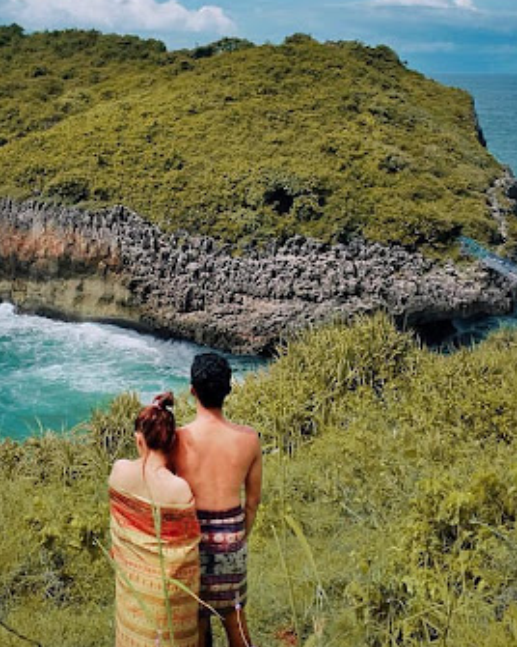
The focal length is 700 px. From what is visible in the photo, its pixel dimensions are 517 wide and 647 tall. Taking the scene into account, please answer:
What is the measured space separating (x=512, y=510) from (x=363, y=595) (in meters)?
1.40

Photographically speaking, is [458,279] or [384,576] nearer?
[384,576]

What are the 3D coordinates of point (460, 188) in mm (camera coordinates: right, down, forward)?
(7547, -5203, 27313)

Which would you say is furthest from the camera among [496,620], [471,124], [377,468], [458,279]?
[471,124]

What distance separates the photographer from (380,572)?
4.50 m

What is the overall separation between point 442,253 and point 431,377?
1374 cm

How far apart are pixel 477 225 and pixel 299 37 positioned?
19.3m

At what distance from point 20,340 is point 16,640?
69.9 feet

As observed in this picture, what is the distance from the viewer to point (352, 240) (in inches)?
946

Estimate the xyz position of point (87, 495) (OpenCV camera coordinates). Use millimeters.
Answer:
(-1788, 1760, 7406)

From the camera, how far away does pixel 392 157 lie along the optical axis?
27250 millimetres

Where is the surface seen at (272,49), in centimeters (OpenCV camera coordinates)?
(83, -1512, 3759)

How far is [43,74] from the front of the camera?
42337 mm

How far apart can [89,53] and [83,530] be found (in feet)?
150

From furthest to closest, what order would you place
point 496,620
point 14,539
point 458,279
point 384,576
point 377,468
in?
point 458,279, point 377,468, point 14,539, point 384,576, point 496,620

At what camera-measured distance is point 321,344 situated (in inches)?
481

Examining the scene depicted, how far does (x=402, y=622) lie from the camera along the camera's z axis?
3.52 m

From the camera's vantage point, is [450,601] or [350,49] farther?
[350,49]

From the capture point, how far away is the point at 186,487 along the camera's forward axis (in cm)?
319

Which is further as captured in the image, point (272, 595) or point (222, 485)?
point (272, 595)

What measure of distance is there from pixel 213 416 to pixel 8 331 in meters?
23.5

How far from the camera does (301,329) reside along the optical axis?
22227 mm

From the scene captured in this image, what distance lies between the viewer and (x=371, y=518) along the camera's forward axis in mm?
5703
